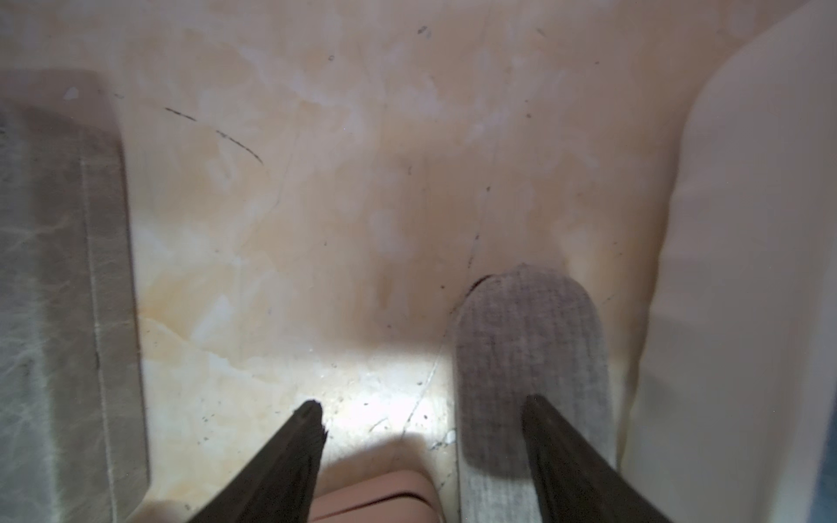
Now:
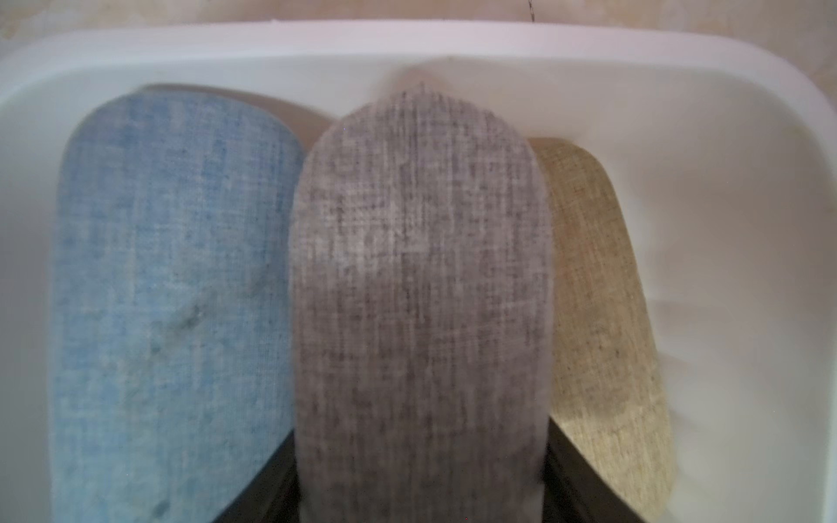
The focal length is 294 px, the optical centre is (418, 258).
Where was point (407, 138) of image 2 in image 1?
moved
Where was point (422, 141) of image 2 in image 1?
moved
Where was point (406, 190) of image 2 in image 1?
moved
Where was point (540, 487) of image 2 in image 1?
on the gripper
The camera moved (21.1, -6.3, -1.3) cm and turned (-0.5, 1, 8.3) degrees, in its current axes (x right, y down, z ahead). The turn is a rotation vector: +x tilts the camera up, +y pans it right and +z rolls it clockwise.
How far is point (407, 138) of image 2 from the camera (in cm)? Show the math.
Match in image 1: it moved, so can't triangulate
Depth ≈ 6.4 cm
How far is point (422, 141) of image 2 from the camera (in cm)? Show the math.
Match in image 1: it moved, so can't triangulate
Depth ≈ 6.4 cm
